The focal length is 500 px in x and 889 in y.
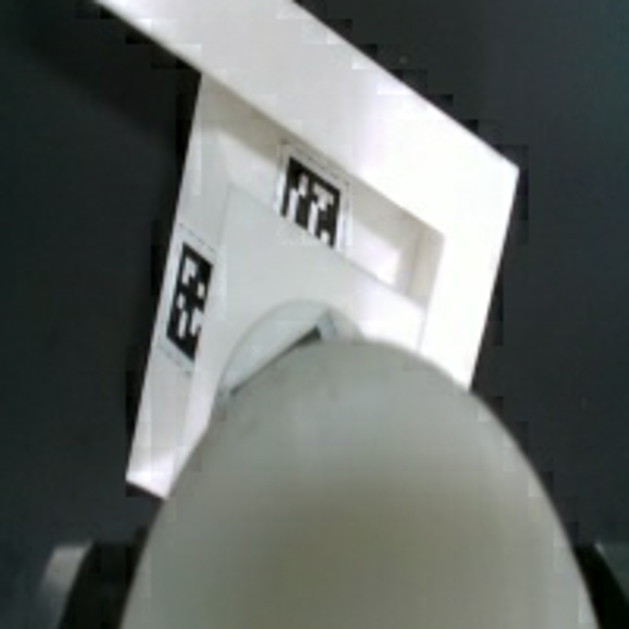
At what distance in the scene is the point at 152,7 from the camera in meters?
0.147

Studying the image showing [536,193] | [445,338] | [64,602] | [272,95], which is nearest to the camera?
[64,602]

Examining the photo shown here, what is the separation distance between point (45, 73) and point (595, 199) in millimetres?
214

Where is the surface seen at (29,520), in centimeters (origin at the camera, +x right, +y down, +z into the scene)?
(-10.8, 4.4, 18.7)

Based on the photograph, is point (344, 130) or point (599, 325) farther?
point (599, 325)

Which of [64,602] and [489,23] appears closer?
[64,602]

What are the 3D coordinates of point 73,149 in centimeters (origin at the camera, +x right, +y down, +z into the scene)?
(-8.5, -3.3, 17.6)

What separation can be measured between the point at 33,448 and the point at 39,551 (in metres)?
0.023

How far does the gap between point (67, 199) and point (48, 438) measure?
0.168 ft

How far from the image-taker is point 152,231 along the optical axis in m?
0.183

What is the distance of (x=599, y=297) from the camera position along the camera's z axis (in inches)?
8.43

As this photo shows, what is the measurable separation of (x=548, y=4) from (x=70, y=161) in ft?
0.602

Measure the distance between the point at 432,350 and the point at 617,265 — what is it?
9.7 centimetres

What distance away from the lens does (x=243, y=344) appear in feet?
0.419

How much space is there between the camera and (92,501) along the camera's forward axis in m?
0.190

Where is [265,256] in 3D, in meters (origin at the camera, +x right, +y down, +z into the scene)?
(-0.013, -0.008, 0.128)

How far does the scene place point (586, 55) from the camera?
20.1cm

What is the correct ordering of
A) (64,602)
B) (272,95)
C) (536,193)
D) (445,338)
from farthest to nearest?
1. (536,193)
2. (445,338)
3. (272,95)
4. (64,602)

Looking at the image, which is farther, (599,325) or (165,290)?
(599,325)

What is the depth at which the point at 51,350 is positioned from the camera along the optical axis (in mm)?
182

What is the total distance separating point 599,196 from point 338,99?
12.2 cm

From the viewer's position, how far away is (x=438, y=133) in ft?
0.542

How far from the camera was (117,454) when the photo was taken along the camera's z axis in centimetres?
19.0
